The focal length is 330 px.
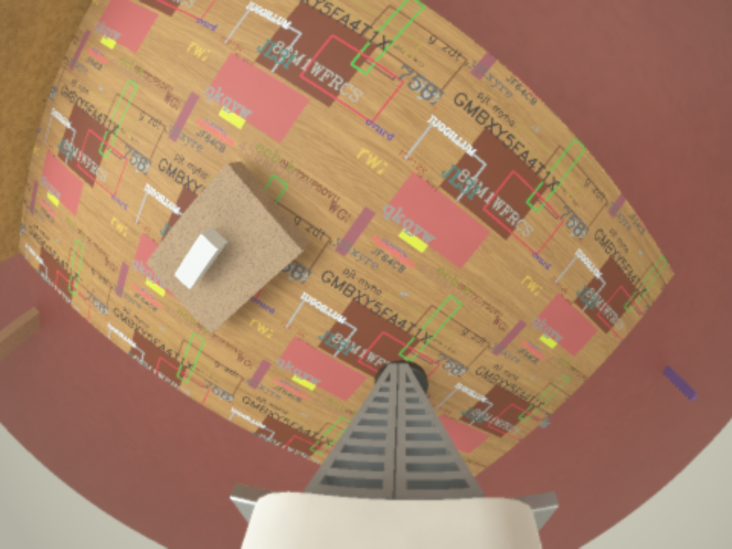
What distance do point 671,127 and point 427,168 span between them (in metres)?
1.43

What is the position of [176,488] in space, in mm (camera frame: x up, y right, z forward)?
(-1590, -1474, 1864)

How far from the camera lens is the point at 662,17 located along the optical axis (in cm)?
70.6

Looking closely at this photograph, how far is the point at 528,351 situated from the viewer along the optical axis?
0.52m

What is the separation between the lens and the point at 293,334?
50.9cm

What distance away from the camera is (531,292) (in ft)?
1.55

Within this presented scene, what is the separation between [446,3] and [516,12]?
0.26 meters

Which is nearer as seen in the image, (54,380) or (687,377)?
(687,377)

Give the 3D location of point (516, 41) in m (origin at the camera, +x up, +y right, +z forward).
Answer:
(0.808, 0.496, 0.864)

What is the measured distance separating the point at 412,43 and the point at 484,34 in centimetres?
79.9

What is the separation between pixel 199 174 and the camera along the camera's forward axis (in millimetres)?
420

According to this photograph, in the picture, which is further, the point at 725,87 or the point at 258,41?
the point at 725,87

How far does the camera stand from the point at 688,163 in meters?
0.95

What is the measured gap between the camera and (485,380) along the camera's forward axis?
0.54 meters

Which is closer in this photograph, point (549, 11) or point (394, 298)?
point (394, 298)

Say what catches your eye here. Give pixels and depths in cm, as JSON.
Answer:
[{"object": "box", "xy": [244, 252], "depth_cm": 41.2}, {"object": "block", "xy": [200, 256], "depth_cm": 38.1}]

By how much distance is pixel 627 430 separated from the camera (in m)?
1.58

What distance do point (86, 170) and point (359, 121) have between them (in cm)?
47.7
